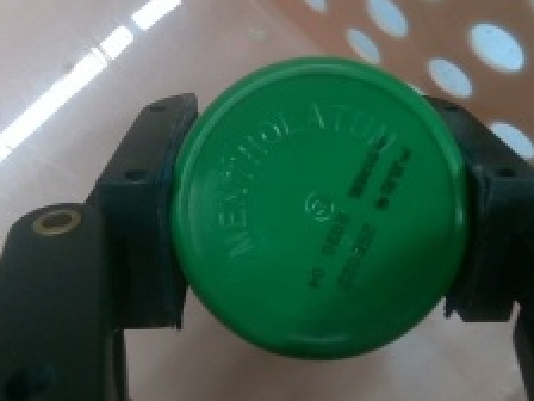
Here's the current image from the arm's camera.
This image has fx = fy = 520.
Input: I'm wondering whether the round green lid is less wide than 0.08m. Answer yes or no.
Output: Yes.
